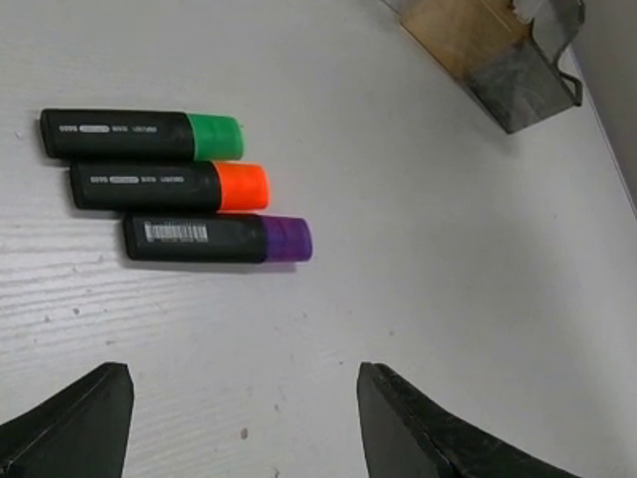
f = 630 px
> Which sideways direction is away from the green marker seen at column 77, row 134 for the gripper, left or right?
right
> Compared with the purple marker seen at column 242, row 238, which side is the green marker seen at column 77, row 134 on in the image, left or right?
left
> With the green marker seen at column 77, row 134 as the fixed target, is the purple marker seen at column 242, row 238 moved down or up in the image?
up
